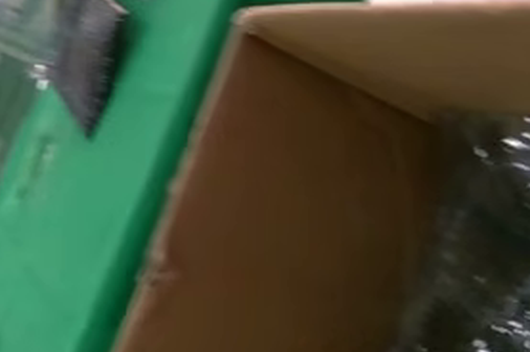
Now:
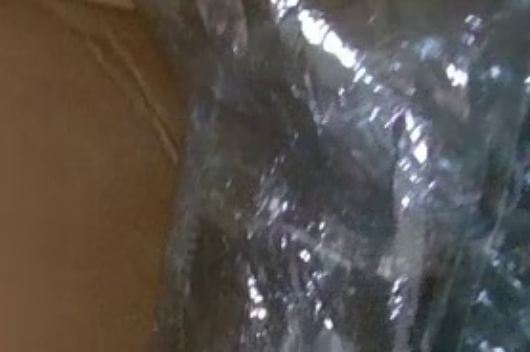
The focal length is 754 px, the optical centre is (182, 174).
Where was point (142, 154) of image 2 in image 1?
[388, 231]
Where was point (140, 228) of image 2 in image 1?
[369, 290]
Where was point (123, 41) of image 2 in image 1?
[400, 139]
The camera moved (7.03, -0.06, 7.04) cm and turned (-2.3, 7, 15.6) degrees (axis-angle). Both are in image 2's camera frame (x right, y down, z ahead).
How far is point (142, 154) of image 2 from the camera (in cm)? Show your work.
In image 1: (388, 231)
Lens distortion: small
With the camera's turn undone = (388, 231) rotated by (2.3, -7, -15.6) degrees = (296, 156)
Disparity in x = 296 - 142 = 154 px
Pixels from centre = 296 - 182 = 114 px
Depth = (focal length × move right - pixels from centre × move ahead) / disparity = (754 × 7.03 - 114 × 7.04) / 154 = (5300.62 - 802.56) / 154 = 4498.06 / 154 = 29.2 cm
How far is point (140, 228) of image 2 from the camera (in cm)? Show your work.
In image 1: (369, 290)
Lens distortion: small
With the camera's turn undone = (369, 290) rotated by (2.3, -7, -15.6) degrees = (294, 216)
Disparity in x = 294 - 140 = 154 px
Pixels from centre = 294 - 182 = 112 px
Depth = (focal length × move right - pixels from centre × move ahead) / disparity = (754 × 7.03 - 112 × 7.04) / 154 = (5300.62 - 788.48) / 154 = 4512.14 / 154 = 29.3 cm
